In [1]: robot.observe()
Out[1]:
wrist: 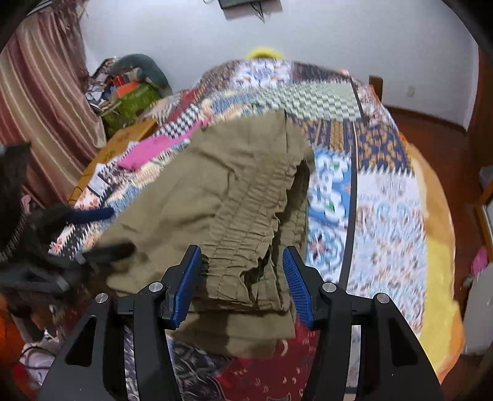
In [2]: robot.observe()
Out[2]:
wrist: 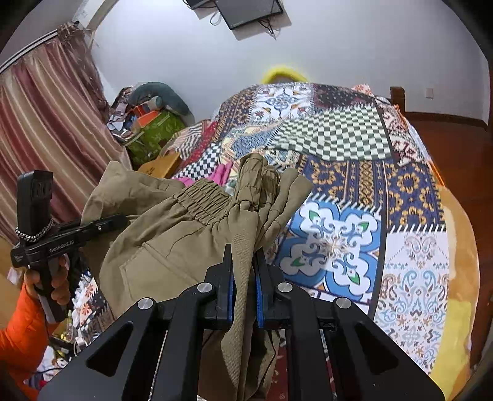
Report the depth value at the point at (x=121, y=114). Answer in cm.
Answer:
About 143.9 cm from the camera.
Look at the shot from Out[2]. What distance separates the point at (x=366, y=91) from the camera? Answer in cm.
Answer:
It's roughly 53.5 cm from the lens.
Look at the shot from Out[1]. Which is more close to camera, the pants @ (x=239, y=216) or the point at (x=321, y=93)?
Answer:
Should be the pants @ (x=239, y=216).
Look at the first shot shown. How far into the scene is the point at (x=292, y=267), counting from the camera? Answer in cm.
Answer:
Somewhere near 9.5 cm.
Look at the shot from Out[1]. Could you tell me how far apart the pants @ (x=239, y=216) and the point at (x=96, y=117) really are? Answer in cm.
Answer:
193.3 cm or so.
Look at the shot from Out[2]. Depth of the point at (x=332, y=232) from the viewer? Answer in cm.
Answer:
Around 23.3 cm.
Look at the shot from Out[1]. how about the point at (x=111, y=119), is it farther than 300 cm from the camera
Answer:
Nope.
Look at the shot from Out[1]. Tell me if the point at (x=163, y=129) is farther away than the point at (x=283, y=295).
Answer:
Yep.
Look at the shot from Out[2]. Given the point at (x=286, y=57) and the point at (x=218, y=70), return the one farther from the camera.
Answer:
It's the point at (x=218, y=70).
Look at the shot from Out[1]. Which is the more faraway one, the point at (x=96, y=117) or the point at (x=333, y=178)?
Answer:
The point at (x=96, y=117), I'd say.
